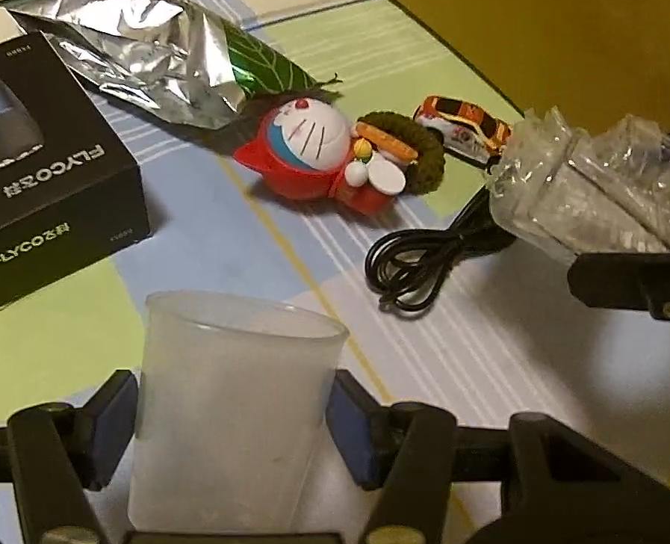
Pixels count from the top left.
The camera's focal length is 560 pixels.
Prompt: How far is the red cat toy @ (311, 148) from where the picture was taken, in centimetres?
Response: Close to 22.7 centimetres.

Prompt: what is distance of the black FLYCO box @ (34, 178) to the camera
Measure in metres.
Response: Maybe 0.191 metres.

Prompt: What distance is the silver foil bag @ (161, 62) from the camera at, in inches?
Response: Roughly 10.0 inches.

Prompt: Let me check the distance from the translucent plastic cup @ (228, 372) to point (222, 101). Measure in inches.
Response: roughly 6.3 inches

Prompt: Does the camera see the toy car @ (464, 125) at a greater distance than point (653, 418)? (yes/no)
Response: Yes.

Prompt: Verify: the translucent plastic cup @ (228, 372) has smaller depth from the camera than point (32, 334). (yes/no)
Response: Yes.

